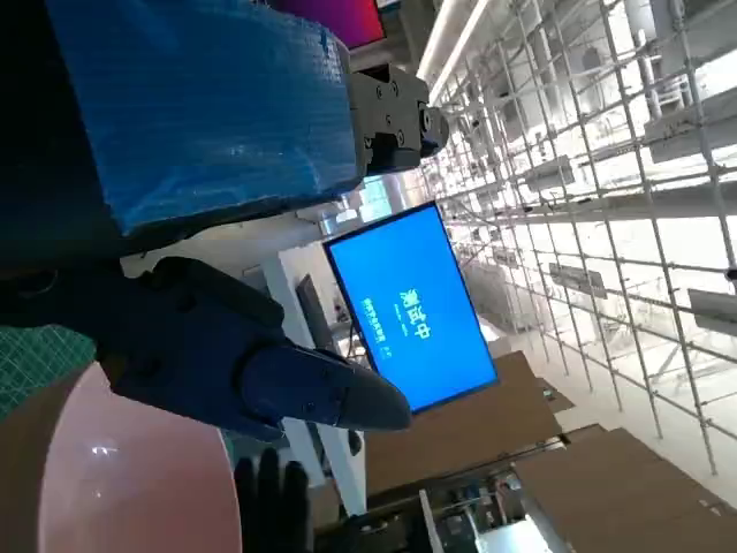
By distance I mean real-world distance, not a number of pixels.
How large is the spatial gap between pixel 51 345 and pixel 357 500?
99.9 centimetres

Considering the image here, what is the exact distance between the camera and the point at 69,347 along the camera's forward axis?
13.87 inches

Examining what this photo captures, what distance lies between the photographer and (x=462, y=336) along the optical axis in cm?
132.8

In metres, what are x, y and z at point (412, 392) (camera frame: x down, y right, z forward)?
(0.330, 0.134, 1.320)

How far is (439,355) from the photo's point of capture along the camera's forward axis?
1324 mm

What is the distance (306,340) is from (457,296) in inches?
18.84

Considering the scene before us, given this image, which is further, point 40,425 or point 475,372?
point 475,372

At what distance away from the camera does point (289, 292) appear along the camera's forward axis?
1.073m

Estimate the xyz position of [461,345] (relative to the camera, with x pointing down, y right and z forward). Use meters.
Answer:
(0.193, 0.277, 1.328)

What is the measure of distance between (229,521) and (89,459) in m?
0.108

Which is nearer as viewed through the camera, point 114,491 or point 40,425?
point 40,425

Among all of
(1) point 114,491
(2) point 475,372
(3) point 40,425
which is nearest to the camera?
(3) point 40,425

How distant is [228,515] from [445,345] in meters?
1.048

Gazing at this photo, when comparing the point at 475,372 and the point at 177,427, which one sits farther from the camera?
the point at 475,372

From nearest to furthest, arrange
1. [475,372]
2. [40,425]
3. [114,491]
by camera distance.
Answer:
[40,425] → [114,491] → [475,372]

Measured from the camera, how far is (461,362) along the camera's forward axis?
133.0cm

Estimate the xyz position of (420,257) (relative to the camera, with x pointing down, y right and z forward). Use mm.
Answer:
(-63, 155, 1304)

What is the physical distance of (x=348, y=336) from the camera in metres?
1.453

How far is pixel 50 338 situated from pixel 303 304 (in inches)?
33.21

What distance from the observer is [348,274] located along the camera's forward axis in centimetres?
128.8

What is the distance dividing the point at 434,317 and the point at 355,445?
42.7 centimetres

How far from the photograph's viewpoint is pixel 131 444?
0.312 meters

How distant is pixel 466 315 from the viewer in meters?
1.327
